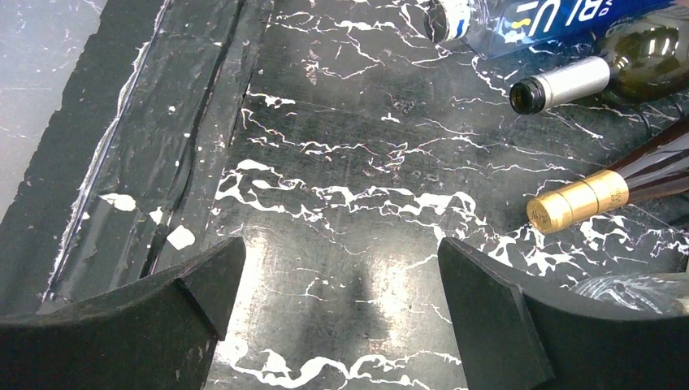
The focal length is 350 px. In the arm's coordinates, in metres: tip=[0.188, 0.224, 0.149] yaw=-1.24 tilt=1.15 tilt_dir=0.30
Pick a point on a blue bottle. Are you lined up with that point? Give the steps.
Blue bottle: at (500, 26)
Going straight down, the gripper lands at: (329, 269)
Gap right in the image ≈ 0.128 m
Gap up in the image ≈ 0.176 m
Image right, in the arm's axes = (cos(yaw), sin(yaw)) = (cos(-1.24), sin(-1.24)) = (0.325, -0.946)
Image up, in the arm's axes = (-sin(yaw), cos(yaw)) = (0.946, 0.325)
Move = gap right × image right + gap up × image up = 0.128 × (0.325, -0.946) + 0.176 × (0.946, 0.325) = (0.208, -0.064) m
Goal = tip + move = (0.188, 0.224) + (0.208, -0.064) = (0.396, 0.160) m
Distance to move = √(0.208² + (-0.064)²) = 0.218 m
Lined up (within 0.02 m)? 0.218 ≥ 0.02, so no
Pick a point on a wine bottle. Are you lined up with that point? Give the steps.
Wine bottle: at (649, 175)
Going straight down, the gripper lands at: (329, 269)
Gap right in the image ≈ 0.230 m
Gap up in the image ≈ 0.061 m
Image right, in the arm's axes = (cos(yaw), sin(yaw)) = (cos(-1.24), sin(-1.24)) = (0.325, -0.946)
Image up, in the arm's axes = (-sin(yaw), cos(yaw)) = (0.946, 0.325)
Move = gap right × image right + gap up × image up = 0.230 × (0.325, -0.946) + 0.061 × (0.946, 0.325) = (0.132, -0.198) m
Goal = tip + move = (0.188, 0.224) + (0.132, -0.198) = (0.320, 0.026) m
Distance to move = √(0.132² + (-0.198)²) = 0.238 m
Lined up (within 0.02 m)? 0.238 ≥ 0.02, so no
